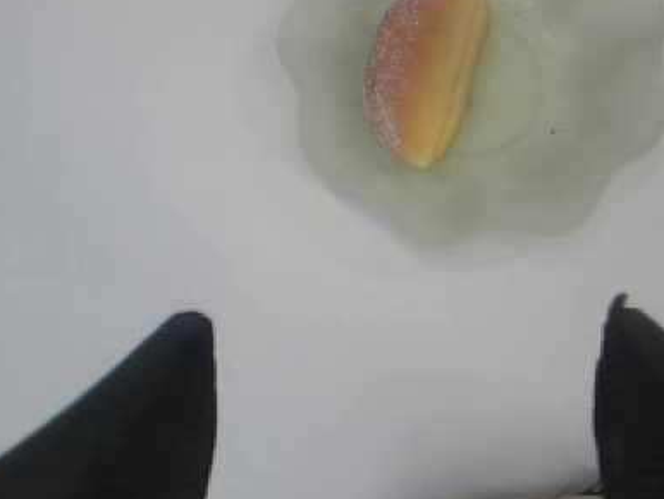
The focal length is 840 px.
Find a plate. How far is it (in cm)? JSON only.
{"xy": [568, 97], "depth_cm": 51.8}
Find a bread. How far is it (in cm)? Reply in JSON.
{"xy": [422, 64], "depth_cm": 46.4}
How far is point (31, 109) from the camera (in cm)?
52.2
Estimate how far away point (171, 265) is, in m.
0.494
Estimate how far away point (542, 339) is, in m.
0.482
